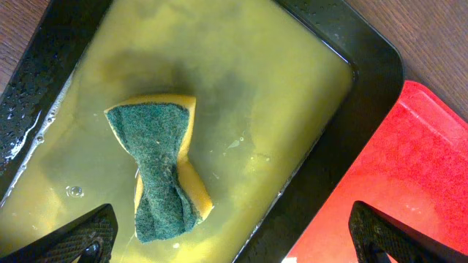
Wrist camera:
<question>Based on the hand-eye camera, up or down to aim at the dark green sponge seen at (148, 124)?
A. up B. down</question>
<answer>A. up</answer>
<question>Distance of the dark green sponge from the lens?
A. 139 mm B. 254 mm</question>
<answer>A. 139 mm</answer>
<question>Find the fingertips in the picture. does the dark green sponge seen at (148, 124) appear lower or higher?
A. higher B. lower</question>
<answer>A. higher</answer>
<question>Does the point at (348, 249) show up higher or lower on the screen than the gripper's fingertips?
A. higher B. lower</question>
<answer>B. lower</answer>
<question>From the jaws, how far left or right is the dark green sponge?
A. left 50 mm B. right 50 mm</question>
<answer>A. left 50 mm</answer>
